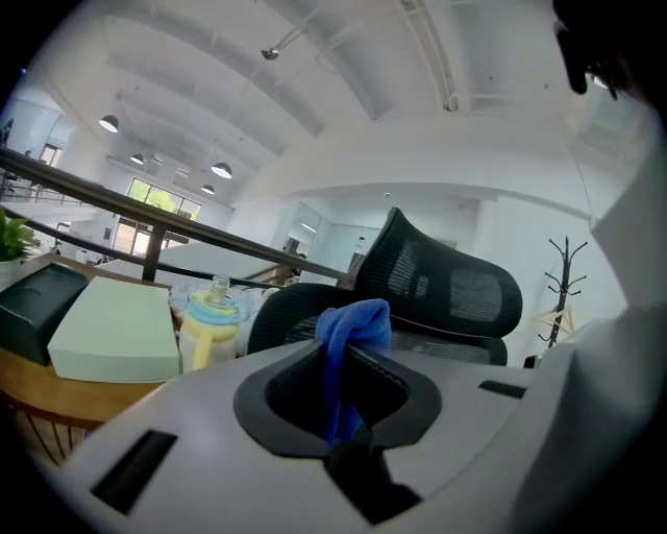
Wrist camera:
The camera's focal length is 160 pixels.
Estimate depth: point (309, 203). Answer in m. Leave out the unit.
3.88
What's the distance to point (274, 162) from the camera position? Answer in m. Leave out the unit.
3.82
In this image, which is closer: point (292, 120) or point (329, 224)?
point (292, 120)
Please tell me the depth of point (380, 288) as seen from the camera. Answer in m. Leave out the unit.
0.17
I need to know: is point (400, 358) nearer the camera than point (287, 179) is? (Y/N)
Y.
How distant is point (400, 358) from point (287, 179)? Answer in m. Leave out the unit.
3.68
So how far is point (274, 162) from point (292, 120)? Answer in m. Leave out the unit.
1.57
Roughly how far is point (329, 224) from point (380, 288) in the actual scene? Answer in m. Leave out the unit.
4.55
